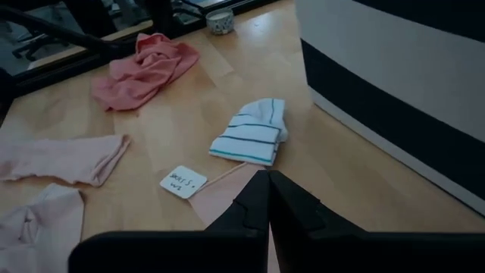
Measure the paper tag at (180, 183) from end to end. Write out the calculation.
True size ≈ 3.3 cm
Opposite edges: (172, 192), (193, 171)
Size in the image = √((193 − 172)² + (192 − 171)²) = 30 px
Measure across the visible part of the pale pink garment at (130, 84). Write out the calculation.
True size ≈ 17.0 cm
Opposite edges: (106, 109), (173, 42)
Size in the image = √((173 − 106)² + (109 − 42)²) = 95 px
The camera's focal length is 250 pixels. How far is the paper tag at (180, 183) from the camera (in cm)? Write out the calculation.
Distance from the camera = focal length × true size ÷ size in the image = 250 × 3.3 ÷ 30 = 27.5 cm
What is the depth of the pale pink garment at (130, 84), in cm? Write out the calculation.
Distance from the camera = focal length × true size ÷ size in the image = 250 × 17.0 ÷ 95 = 44.7 cm
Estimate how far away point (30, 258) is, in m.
0.212
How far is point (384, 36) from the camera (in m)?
0.179
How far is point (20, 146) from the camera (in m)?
0.386
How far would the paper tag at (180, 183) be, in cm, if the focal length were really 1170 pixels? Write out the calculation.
Distance from the camera = focal length × true size ÷ size in the image = 1170 × 3.3 ÷ 30 = 128.7 cm
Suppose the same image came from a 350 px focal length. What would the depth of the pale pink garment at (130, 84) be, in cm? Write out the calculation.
Distance from the camera = focal length × true size ÷ size in the image = 350 × 17.0 ÷ 95 = 62.6 cm
